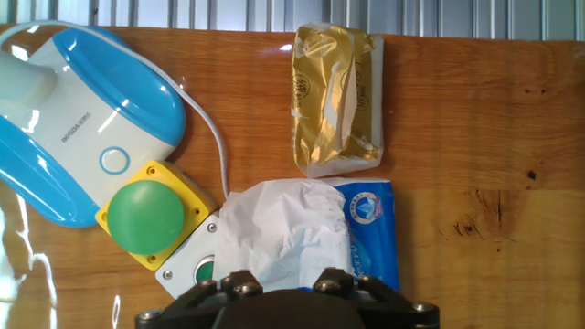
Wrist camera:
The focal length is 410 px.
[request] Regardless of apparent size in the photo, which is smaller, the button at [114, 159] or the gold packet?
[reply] button
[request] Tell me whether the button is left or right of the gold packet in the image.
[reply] left
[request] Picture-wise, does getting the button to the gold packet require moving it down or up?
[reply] up
